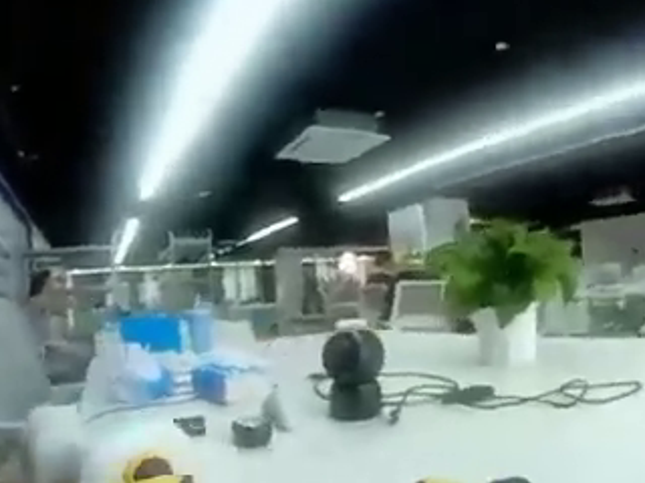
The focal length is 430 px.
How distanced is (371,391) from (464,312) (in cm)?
35.1

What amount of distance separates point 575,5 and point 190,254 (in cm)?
497.9

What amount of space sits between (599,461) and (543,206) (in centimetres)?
520.8

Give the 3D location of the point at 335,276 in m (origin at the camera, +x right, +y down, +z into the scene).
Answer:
(0.174, 0.464, 5.610)

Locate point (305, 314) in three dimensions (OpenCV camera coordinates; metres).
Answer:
(-0.222, 0.955, 5.484)

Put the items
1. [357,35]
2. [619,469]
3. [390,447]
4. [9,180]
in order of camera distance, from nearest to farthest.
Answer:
[619,469] < [390,447] < [357,35] < [9,180]

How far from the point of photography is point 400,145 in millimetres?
4460

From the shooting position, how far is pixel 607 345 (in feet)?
2.71

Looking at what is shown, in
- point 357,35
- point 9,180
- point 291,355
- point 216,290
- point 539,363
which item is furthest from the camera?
point 216,290

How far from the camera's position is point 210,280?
17.572 feet

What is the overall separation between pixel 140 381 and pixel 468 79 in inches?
131.54

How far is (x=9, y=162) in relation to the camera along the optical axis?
11.332ft

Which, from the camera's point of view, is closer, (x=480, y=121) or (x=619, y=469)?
(x=619, y=469)

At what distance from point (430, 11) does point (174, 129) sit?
7.941 feet

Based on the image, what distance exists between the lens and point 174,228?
5409 millimetres

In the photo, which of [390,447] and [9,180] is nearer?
[390,447]

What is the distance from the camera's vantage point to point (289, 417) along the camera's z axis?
0.60 metres

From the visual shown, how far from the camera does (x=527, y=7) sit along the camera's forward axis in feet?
7.43

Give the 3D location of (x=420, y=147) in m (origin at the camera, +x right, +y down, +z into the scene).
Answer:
(1.056, -1.029, 4.482)

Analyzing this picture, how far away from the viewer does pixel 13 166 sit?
3.59 m

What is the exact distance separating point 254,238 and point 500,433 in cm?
528.2

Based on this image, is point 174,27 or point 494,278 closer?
point 494,278

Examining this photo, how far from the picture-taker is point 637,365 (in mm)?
623
